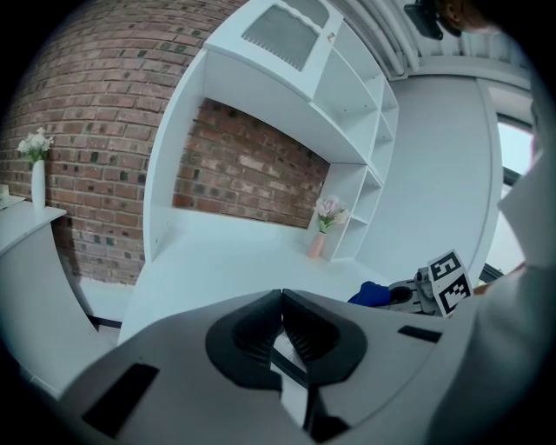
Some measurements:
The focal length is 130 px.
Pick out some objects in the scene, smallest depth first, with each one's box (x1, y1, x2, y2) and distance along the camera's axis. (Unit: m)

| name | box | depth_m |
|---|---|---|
| blue cloth | [348, 282, 390, 307] | 0.208 |
| white flower bouquet | [315, 196, 349, 234] | 0.483 |
| pink flower | [316, 196, 339, 217] | 0.484 |
| pink vase | [308, 232, 326, 258] | 0.597 |

